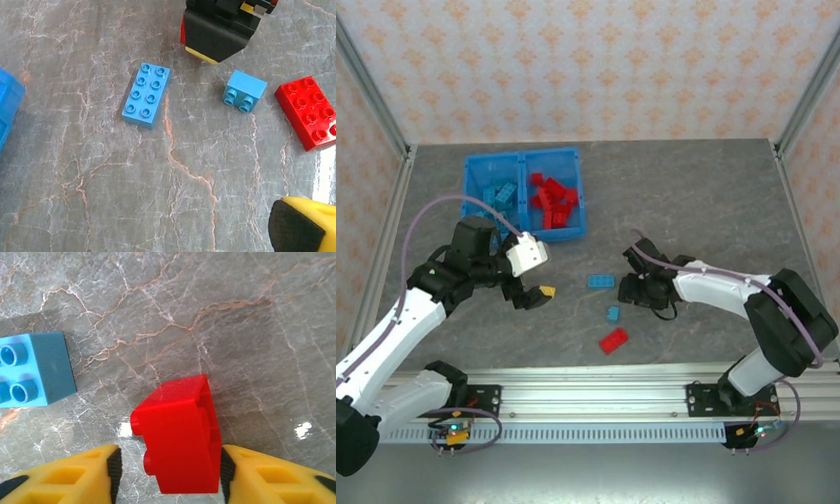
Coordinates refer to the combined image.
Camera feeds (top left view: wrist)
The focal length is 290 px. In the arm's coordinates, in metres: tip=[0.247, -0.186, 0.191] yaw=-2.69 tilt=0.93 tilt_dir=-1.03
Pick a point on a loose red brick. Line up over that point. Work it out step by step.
Loose red brick: at (311, 113)
Going straight down, the gripper lands at: (158, 234)
Error right in the image ≈ 0.143 m
Error up in the image ≈ 0.095 m
Image right, in the arm's axes = (cos(yaw), sin(yaw)) = (cos(-2.69), sin(-2.69)) = (-0.900, -0.436)
Image up, in the arm's axes = (-sin(yaw), cos(yaw)) = (0.436, -0.900)
Move = error right × image right + error up × image up = 0.143 × (-0.900, -0.436) + 0.095 × (0.436, -0.900) = (-0.087, -0.148) m
Goal = tip + move = (0.247, -0.186) + (-0.087, -0.148) = (0.160, -0.334) m
Distance to move = √((-0.087)² + (-0.148)²) = 0.172 m
Lined up before moving (within 0.02 m)? 0.172 ≥ 0.02, so no
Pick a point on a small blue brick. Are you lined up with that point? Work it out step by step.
Small blue brick: at (243, 92)
Going straight down, the gripper lands at: (158, 234)
Error right in the image ≈ 0.086 m
Error up in the image ≈ 0.117 m
Image right, in the arm's axes = (cos(yaw), sin(yaw)) = (cos(-2.69), sin(-2.69)) = (-0.900, -0.436)
Image up, in the arm's axes = (-sin(yaw), cos(yaw)) = (0.436, -0.900)
Move = error right × image right + error up × image up = 0.086 × (-0.900, -0.436) + 0.117 × (0.436, -0.900) = (-0.026, -0.143) m
Goal = tip + move = (0.247, -0.186) + (-0.026, -0.143) = (0.221, -0.329) m
Distance to move = √((-0.026)² + (-0.143)²) = 0.145 m
Lined up (within 0.02 m)? 0.145 ≥ 0.02, so no
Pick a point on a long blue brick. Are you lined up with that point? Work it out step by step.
Long blue brick: at (146, 96)
Going straight down, the gripper lands at: (158, 234)
Error right in the image ≈ -0.004 m
Error up in the image ≈ 0.124 m
Image right, in the arm's axes = (cos(yaw), sin(yaw)) = (cos(-2.69), sin(-2.69)) = (-0.900, -0.436)
Image up, in the arm's axes = (-sin(yaw), cos(yaw)) = (0.436, -0.900)
Move = error right × image right + error up × image up = -0.004 × (-0.900, -0.436) + 0.124 × (0.436, -0.900) = (0.058, -0.110) m
Goal = tip + move = (0.247, -0.186) + (0.058, -0.110) = (0.305, -0.296) m
Distance to move = √(0.058² + (-0.110)²) = 0.124 m
Lined up (within 0.02 m)? 0.124 ≥ 0.02, so no
